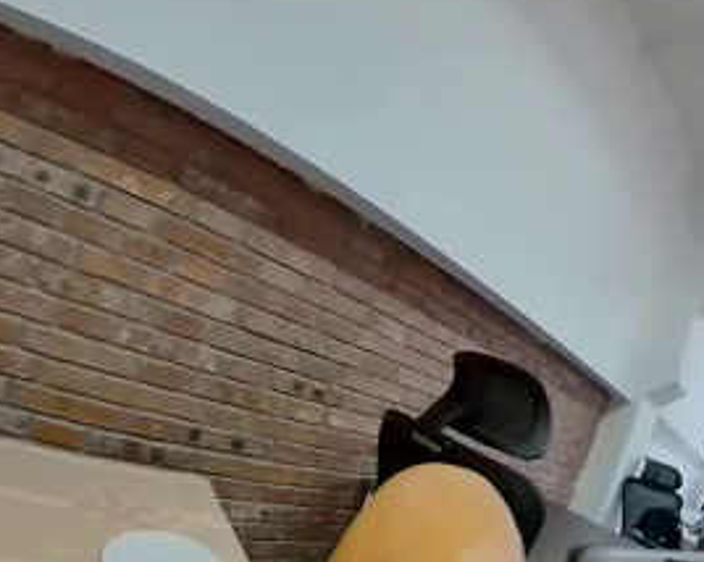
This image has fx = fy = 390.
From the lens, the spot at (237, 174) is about 0.95m away.
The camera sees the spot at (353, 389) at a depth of 1.12m.
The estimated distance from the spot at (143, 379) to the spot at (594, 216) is 1.74m.
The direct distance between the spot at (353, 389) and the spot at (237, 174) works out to 0.65m.
